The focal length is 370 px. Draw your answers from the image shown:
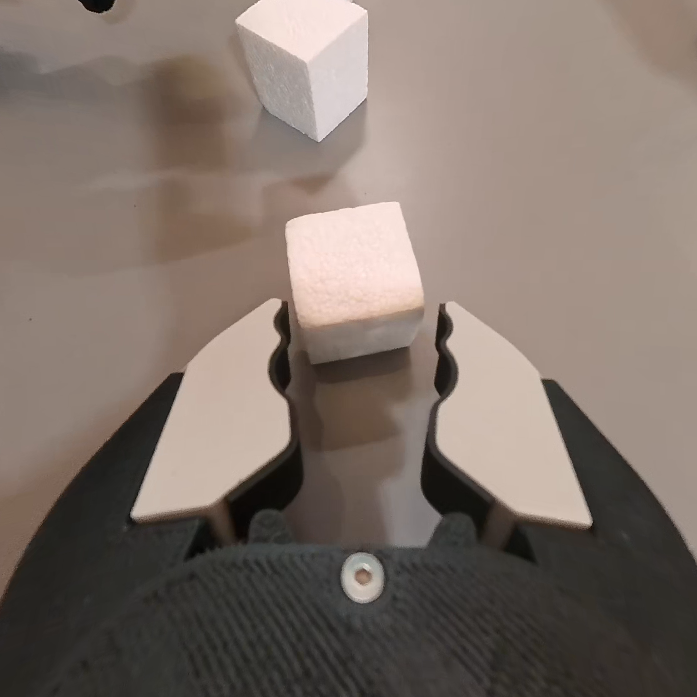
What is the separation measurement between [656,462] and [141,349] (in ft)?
0.80

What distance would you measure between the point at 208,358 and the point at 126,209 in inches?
6.31

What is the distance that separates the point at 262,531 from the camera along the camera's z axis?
0.202 ft

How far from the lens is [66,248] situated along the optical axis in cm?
20.1

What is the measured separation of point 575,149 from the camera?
20.7 centimetres

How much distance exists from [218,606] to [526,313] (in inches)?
6.96

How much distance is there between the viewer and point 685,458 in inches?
6.28

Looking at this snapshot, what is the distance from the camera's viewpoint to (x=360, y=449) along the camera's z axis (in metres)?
0.17

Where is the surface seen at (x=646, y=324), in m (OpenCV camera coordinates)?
(0.150, -0.013, 0.176)

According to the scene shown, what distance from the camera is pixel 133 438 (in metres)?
0.08

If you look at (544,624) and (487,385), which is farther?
(487,385)

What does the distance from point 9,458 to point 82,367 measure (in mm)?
46

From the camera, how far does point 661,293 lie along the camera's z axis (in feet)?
0.59

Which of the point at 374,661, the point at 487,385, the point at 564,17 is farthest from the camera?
the point at 564,17

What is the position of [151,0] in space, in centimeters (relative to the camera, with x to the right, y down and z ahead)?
(-14.2, -25.4, 25.5)

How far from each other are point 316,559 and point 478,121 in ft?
0.82

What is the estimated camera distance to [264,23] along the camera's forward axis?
6.90 inches

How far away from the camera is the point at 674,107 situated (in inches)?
8.37

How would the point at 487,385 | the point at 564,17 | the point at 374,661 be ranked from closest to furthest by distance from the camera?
1. the point at 374,661
2. the point at 487,385
3. the point at 564,17

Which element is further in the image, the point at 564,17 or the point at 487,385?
the point at 564,17

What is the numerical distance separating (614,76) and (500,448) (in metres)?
0.29

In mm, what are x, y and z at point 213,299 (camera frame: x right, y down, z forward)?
(-69, -27, 190)
